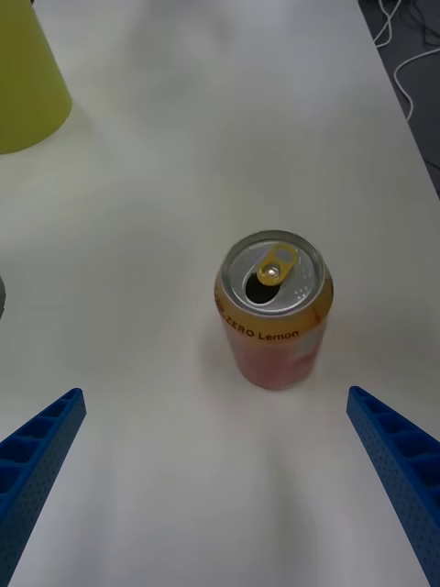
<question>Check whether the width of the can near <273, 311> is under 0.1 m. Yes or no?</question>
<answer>yes</answer>
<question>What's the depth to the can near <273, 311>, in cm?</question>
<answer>roughly 18.0 cm</answer>
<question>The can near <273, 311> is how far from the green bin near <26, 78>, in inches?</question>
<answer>roughly 18.3 in</answer>
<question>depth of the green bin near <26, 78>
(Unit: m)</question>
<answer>roughly 0.442 m</answer>
